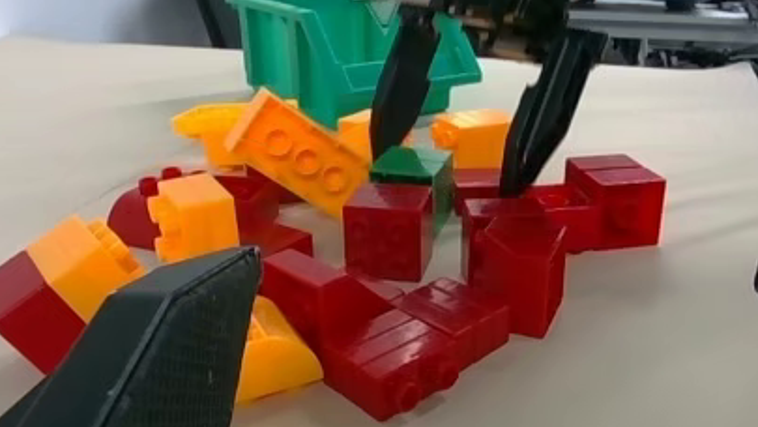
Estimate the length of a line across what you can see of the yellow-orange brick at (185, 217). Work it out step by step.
True size ~ 2.7 cm
Endpoints: (156, 223), (235, 207)
Size in the image = sqrt((235 - 156)**2 + (223 - 207)**2) = 81 px
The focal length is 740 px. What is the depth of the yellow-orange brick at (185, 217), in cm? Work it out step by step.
Depth = focal length * true size / size in the image = 740 * 2.7 / 81 = 24.7 cm
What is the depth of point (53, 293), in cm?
22.4
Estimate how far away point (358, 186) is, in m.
0.323
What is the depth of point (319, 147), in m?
0.339
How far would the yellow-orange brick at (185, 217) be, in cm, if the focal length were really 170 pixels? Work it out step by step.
Depth = focal length * true size / size in the image = 170 * 2.7 / 81 = 5.7 cm
